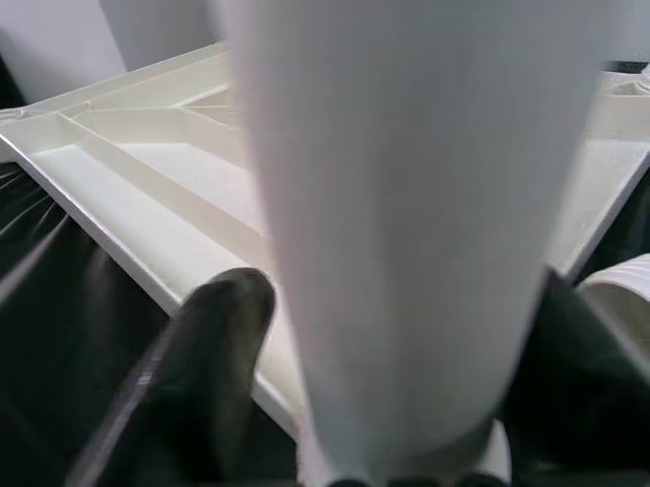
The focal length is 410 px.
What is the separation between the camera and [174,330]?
0.07m

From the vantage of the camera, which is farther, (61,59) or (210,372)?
(61,59)

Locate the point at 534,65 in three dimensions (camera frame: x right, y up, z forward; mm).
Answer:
(25, 21, 49)

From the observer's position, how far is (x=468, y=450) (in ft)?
0.21

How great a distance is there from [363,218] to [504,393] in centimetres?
3.7

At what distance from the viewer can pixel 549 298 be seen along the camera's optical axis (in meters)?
0.07

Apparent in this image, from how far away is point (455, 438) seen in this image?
0.207 ft

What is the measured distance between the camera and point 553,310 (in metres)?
0.06

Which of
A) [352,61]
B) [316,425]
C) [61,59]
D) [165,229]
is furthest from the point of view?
[61,59]

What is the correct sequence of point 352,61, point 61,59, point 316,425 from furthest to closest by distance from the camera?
point 61,59 > point 316,425 > point 352,61

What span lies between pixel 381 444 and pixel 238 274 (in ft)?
0.14

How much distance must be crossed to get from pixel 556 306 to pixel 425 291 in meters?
0.02

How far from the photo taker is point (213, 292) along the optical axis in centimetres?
7.5

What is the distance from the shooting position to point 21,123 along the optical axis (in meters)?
0.32

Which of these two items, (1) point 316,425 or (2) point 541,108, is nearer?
(2) point 541,108

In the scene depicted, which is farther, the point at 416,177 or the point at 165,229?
the point at 165,229

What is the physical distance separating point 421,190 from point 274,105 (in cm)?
2.1

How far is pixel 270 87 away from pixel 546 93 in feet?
0.12

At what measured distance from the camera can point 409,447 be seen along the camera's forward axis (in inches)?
2.49

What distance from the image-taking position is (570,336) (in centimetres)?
6.2

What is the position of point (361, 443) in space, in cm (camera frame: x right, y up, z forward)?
(0.6, -3.4, 6.6)

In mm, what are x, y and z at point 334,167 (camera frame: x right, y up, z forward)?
(1, 9, 51)

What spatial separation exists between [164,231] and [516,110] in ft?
0.65
